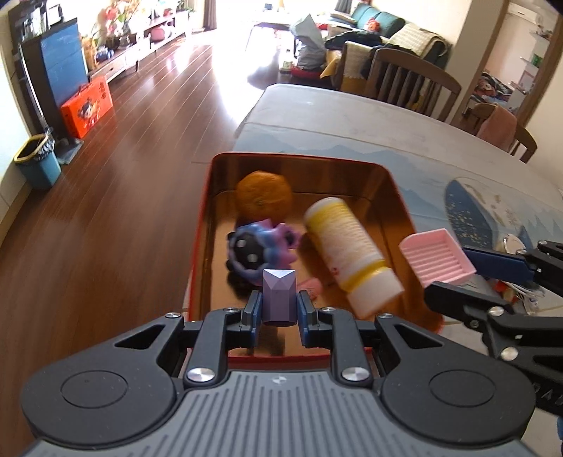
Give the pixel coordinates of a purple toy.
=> <260, 246>
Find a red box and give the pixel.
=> <394, 186>
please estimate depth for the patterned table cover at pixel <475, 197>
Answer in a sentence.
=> The estimated depth of the patterned table cover at pixel <475, 197> from the camera is 361 millimetres.
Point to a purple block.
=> <280, 294>
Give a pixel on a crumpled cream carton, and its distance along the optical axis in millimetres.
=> I don't see a crumpled cream carton.
